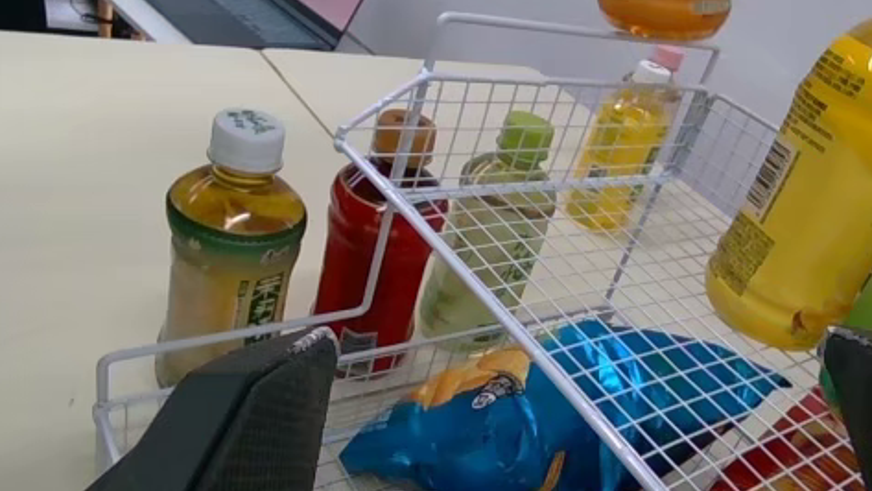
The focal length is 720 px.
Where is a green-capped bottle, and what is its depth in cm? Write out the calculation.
Location: (236, 216)
Endpoints: (231, 326), (240, 109)
Apparent size = √((240 − 231)² + (326 − 109)²) = 217 px
Physical size ≈ 9.7 cm
Distance from the camera = focal length × physical size / apparent size = 720 × 9.7 / 217 = 32.2 cm
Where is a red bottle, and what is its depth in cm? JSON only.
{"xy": [360, 207], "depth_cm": 35.4}
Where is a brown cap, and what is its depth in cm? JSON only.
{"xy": [424, 141], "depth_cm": 30.5}
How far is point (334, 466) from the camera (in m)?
0.36
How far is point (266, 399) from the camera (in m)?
0.07
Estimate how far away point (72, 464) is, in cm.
31.7
